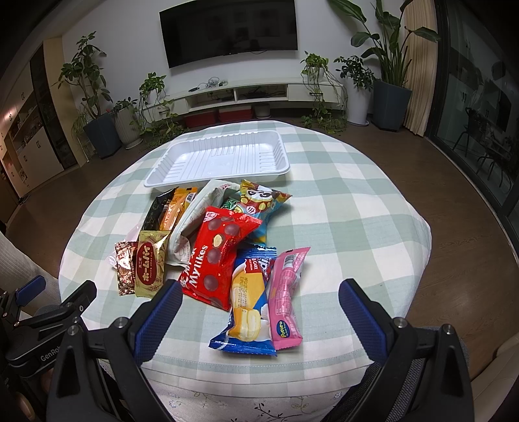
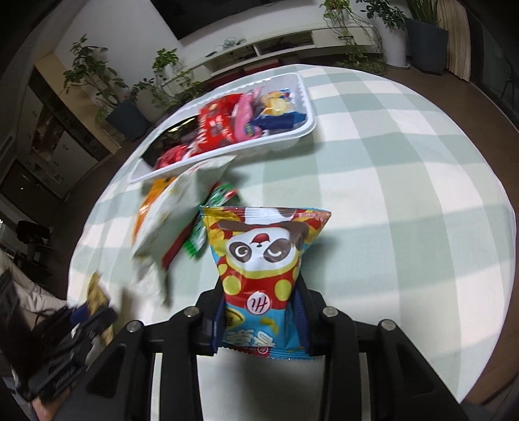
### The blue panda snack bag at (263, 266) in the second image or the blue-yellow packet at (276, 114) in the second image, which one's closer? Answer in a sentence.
I'd say the blue panda snack bag.

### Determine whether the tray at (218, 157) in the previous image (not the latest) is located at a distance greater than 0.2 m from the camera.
Yes

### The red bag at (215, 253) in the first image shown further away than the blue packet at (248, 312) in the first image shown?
Yes

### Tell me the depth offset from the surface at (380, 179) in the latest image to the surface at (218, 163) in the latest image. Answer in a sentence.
The surface at (218, 163) in the latest image is farther by 0.028 m.

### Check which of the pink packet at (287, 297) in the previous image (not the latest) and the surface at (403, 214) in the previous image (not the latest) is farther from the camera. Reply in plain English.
Farther: the surface at (403, 214) in the previous image (not the latest)

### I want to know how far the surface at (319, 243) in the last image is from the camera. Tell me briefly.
Depth: 0.145 m.

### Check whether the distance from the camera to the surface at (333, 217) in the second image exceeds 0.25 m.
No

